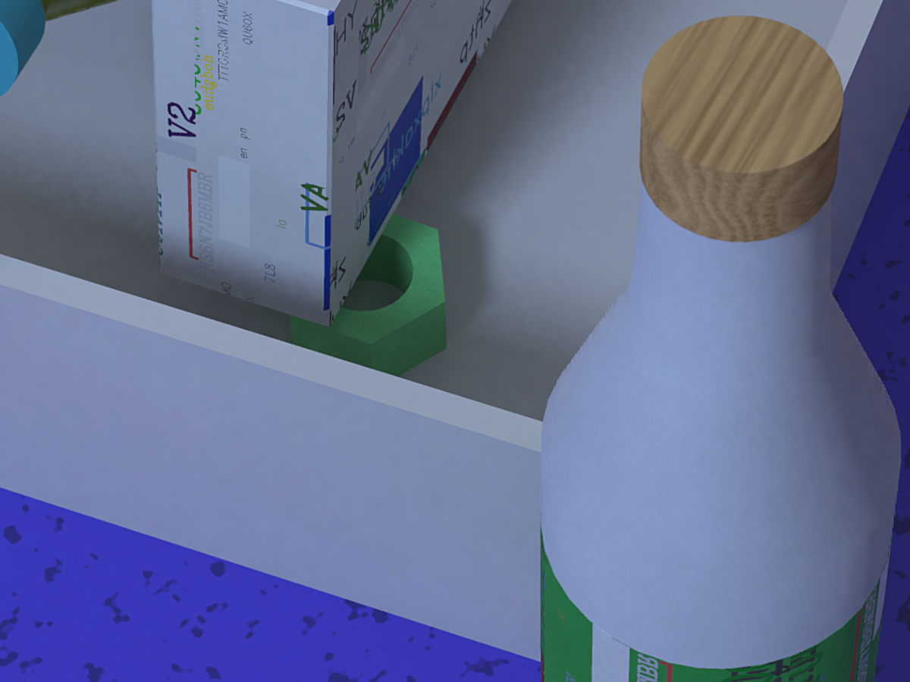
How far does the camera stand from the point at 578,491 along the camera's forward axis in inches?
27.08

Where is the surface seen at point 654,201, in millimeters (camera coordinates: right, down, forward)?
(30, -21, 634)

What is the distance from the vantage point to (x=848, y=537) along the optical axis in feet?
2.250

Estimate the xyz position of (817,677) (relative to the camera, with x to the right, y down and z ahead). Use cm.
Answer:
(6.2, 5.7, 71.4)

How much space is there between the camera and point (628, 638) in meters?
0.703

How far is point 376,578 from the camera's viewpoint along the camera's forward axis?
2.740 ft

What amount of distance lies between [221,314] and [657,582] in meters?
0.220

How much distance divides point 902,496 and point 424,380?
102 mm

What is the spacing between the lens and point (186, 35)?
0.808 metres

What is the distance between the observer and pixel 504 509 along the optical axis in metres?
0.797

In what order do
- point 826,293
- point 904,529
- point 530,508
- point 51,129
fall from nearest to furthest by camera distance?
point 826,293
point 530,508
point 904,529
point 51,129

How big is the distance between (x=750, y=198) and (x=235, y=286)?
252mm

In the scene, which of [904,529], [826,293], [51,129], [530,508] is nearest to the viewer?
[826,293]

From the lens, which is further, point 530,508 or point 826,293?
point 530,508

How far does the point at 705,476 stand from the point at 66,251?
0.849 feet

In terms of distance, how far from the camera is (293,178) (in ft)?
2.710

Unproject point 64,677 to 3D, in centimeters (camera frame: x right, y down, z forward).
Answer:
(-7.8, 6.7, 83.7)

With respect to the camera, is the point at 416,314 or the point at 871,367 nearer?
the point at 871,367

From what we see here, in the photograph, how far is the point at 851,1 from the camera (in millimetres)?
837

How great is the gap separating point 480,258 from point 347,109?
0.082m

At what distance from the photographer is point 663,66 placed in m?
0.628

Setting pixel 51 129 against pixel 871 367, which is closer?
pixel 871 367
